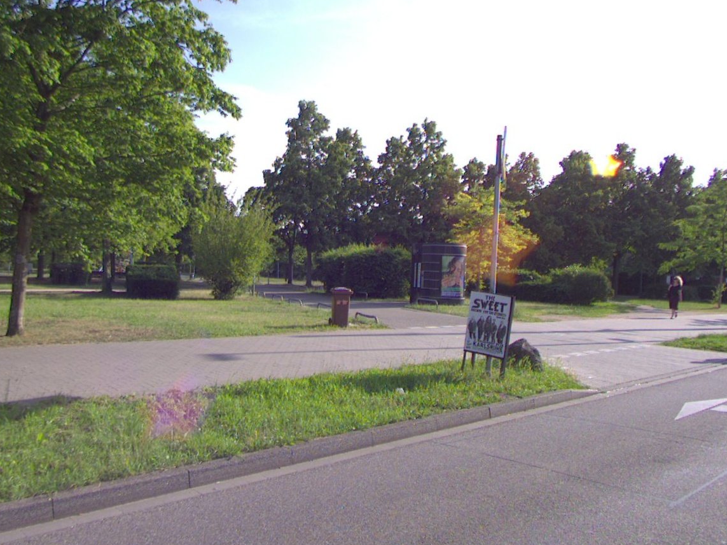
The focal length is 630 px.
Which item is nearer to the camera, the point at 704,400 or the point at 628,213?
the point at 704,400

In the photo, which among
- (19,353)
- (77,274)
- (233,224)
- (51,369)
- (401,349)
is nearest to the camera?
(51,369)

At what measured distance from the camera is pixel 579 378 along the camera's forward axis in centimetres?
994

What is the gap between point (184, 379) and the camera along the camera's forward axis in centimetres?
735

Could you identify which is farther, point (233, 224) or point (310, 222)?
point (310, 222)

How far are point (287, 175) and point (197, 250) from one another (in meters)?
23.4

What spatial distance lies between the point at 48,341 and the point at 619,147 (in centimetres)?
5825

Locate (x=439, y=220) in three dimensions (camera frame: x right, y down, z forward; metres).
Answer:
(5.81, -3.86, 50.66)

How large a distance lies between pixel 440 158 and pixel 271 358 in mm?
42793

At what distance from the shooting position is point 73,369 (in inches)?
296

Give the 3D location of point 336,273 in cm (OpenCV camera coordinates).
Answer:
(-159, 6, 3596)

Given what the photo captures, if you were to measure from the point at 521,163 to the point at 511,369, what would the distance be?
163 feet

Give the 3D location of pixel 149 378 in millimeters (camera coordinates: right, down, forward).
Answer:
(-2580, 1226, 7330)

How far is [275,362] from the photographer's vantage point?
9.18 m

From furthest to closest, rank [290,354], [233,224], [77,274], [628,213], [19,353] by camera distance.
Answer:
[628,213], [77,274], [233,224], [290,354], [19,353]

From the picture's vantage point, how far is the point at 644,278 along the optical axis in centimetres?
7058

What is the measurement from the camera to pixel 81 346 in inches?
368

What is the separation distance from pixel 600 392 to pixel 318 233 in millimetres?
38558

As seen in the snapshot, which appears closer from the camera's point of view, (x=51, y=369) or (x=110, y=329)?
(x=51, y=369)

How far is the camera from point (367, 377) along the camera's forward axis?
8.29m

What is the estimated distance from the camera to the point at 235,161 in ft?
43.4

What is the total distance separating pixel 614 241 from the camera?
177ft

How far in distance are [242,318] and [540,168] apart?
152 feet
